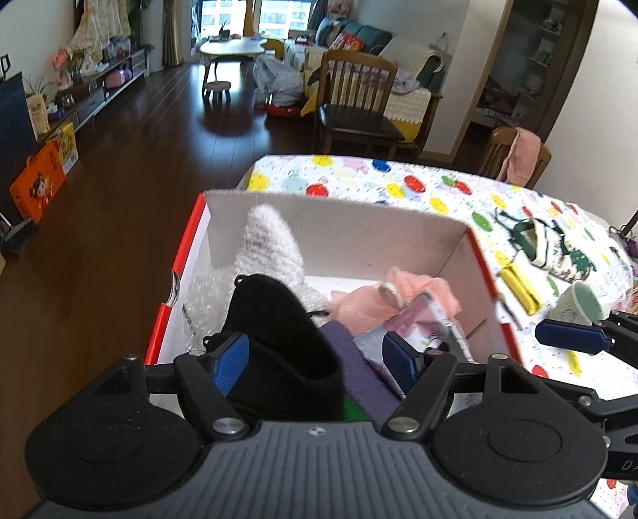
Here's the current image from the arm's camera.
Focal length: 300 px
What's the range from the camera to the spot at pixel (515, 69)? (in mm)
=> 2416 mm.
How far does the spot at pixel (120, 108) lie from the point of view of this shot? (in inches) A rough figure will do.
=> 87 in.
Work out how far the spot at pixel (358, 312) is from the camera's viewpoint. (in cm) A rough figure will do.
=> 26 cm.
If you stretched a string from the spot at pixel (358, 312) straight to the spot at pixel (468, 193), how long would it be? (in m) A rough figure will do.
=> 0.43 m.
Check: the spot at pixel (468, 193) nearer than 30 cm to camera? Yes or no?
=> No.
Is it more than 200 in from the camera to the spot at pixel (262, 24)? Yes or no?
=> No.
